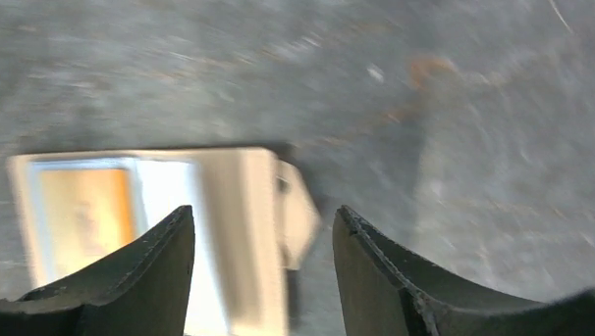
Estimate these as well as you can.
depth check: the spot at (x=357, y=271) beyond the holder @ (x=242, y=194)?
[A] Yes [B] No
[B]
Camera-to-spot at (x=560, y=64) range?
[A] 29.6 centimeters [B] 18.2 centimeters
[B]
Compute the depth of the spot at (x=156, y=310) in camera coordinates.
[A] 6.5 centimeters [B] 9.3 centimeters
[B]
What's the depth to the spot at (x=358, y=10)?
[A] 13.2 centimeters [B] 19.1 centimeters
[B]
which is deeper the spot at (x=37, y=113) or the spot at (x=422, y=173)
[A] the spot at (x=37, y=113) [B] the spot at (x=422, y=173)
[A]
